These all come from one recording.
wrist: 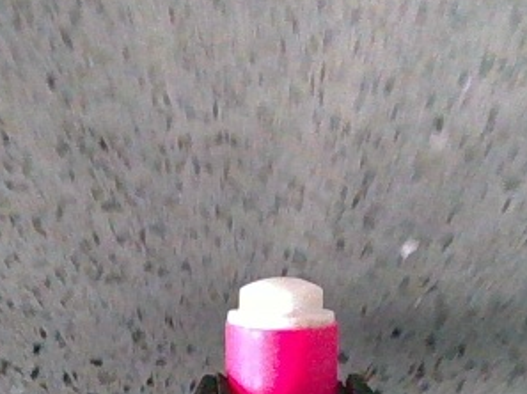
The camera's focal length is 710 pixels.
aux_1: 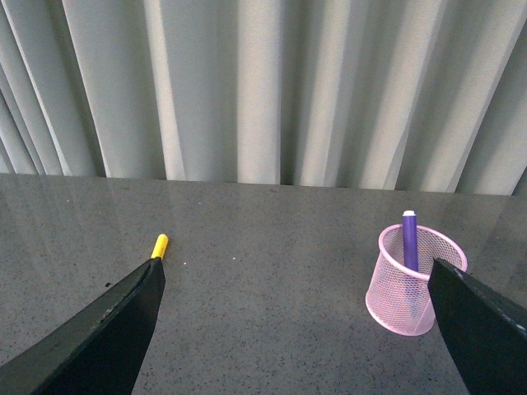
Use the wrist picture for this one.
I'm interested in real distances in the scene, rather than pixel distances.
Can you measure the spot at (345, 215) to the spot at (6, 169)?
7.3 cm
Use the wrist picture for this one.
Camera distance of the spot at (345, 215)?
15.2 cm
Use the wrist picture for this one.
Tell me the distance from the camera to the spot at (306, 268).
15.0 cm
